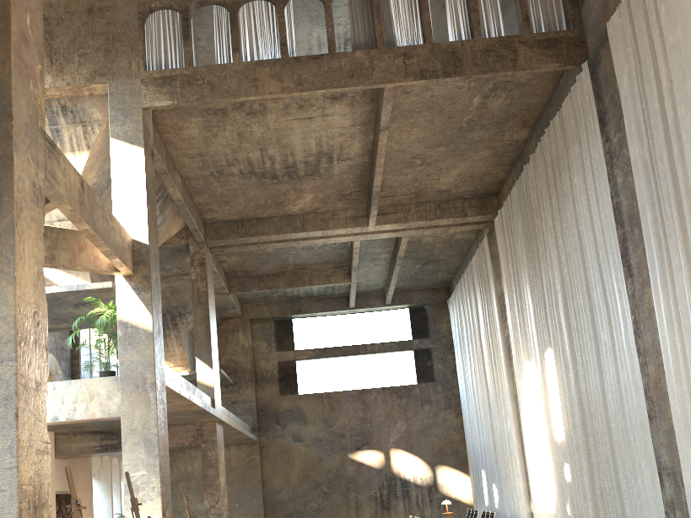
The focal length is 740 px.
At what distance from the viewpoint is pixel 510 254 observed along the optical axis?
1929 cm

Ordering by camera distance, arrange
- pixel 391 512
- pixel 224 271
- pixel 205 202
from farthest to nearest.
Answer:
pixel 391 512, pixel 224 271, pixel 205 202

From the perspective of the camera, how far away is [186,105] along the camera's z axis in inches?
541

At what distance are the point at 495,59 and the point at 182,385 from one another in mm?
8886

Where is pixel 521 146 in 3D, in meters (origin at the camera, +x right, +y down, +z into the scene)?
(4.14, -2.60, 18.21)

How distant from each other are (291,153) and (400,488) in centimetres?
1558

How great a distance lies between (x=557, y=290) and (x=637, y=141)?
4825 mm

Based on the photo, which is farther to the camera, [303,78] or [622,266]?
[303,78]

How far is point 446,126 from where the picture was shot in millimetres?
16839

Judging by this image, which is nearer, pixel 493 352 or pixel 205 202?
pixel 205 202

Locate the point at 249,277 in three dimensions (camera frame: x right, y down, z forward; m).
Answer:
(-3.36, 0.66, 25.90)

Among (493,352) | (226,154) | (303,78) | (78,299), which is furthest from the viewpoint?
(493,352)

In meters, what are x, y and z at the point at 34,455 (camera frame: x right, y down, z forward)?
(-2.36, 1.48, 5.39)

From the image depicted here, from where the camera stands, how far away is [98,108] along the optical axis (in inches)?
559

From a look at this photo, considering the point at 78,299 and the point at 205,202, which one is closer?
the point at 78,299

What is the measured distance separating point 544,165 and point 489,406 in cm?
936

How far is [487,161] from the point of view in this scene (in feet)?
61.8

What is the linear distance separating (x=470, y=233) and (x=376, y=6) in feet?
35.6

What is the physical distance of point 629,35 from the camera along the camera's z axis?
38.4 feet

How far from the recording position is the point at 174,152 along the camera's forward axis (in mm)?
16608

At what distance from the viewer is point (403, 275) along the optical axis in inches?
1090

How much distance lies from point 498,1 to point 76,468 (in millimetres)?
16217

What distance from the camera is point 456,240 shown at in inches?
959
